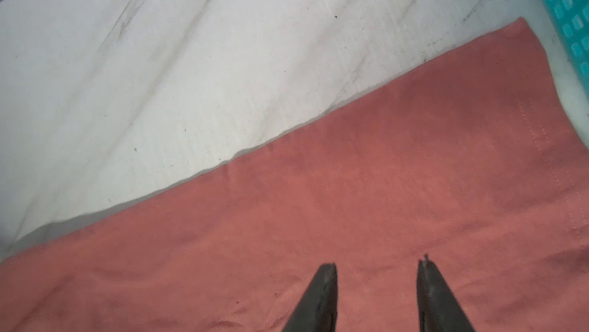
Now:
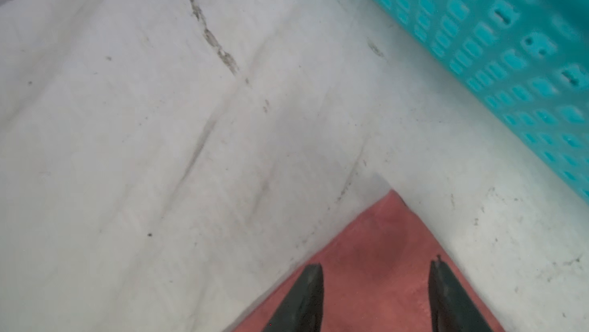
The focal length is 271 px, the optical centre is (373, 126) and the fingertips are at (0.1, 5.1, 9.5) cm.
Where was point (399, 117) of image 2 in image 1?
out of view
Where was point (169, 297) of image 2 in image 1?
[343, 57]
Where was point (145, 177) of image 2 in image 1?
out of view
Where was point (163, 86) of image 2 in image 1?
out of view
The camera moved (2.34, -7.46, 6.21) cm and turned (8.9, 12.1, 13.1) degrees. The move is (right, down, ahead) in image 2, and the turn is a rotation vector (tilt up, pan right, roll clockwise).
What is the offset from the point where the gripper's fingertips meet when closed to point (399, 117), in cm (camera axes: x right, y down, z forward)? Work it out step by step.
In image 1: out of view, so can't triangulate
Estimated depth: about 13.5 cm
Right of the camera = (x - centre x) * depth / focal length = (399 - 373) * 13.5 / 271 = 1.3 cm
Down from the camera = (y - centre y) * depth / focal length = (117 - 126) * 13.5 / 271 = -0.4 cm
From the fingertips = (right, down, depth) - fingertips = (1.3, -0.4, 13.5) - (0.1, 5.1, 9.5) = (1.2, -5.5, 4.0) cm
Between the fingers? no
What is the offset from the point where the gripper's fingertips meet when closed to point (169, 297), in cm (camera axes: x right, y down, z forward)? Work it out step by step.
In image 1: (343, 57)
Lens distortion: small, but non-square pixels can throw off triangulation
Estimated depth: about 11.7 cm
Right of the camera: about -8.9 cm
Down from the camera: about 6.9 cm
From the fingertips = (right, down, depth) - fingertips = (-8.9, 6.9, 11.7) - (0.1, 5.1, 9.5) = (-9.0, 1.8, 2.2) cm
Between the fingers? no
